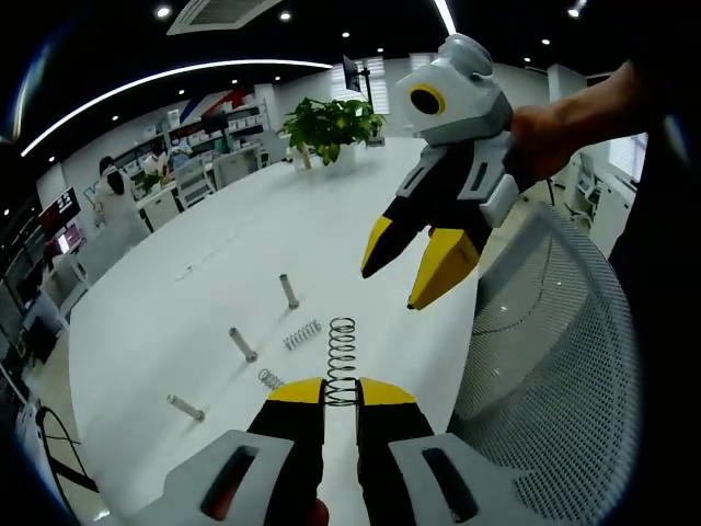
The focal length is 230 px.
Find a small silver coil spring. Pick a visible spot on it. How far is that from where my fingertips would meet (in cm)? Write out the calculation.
Where the fingertips would meet: at (351, 381), depth ≈ 11.6 cm
Small silver coil spring: at (312, 328), depth ≈ 30.2 cm
Ahead = object depth - fingertip depth = 30.2 - 11.6 = 18.6 cm
Right of the fingertips ≈ -4.7 cm
Down from the fingertips ≈ 1.5 cm
Total distance = √(ahead² + right² + down²) = √(18.6² + (-4.7)² + 1.5²) = 19.2 cm
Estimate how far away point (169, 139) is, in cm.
340.9
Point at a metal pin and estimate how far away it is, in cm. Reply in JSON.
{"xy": [173, 400], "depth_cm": 16.7}
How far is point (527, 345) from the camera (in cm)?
19.8
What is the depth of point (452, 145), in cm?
15.0
